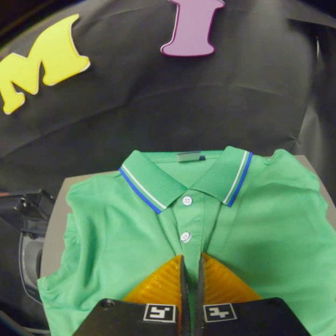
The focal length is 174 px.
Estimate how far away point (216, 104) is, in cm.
46.8
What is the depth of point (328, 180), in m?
0.432
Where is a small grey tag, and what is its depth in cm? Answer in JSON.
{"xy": [189, 156], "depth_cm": 19.8}
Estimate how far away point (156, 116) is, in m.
0.479
